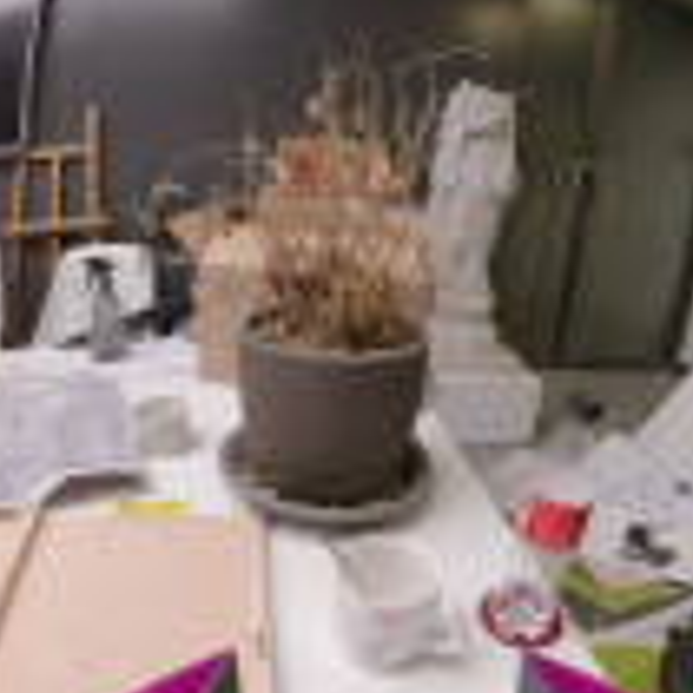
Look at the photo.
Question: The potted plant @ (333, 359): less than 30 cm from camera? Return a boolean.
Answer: false

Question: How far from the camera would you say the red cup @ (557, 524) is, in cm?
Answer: 42.5

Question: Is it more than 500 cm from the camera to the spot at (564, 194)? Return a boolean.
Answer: false

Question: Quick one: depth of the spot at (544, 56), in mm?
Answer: 2842

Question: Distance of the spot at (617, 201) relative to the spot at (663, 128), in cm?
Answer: 64.0

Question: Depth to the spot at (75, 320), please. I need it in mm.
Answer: 1873

